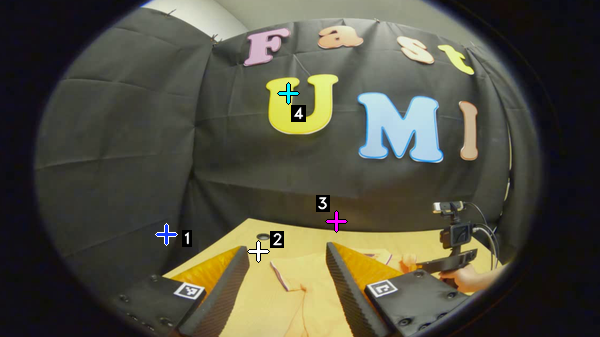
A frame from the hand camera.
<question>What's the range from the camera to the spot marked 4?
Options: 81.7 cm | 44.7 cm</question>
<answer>81.7 cm</answer>
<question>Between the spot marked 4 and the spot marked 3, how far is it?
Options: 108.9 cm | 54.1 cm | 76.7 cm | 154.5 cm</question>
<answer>76.7 cm</answer>
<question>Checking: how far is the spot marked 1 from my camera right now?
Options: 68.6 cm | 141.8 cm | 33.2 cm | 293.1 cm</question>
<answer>68.6 cm</answer>
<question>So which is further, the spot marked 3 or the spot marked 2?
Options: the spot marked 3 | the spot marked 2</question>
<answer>the spot marked 3</answer>
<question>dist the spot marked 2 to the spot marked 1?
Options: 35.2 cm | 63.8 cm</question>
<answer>63.8 cm</answer>
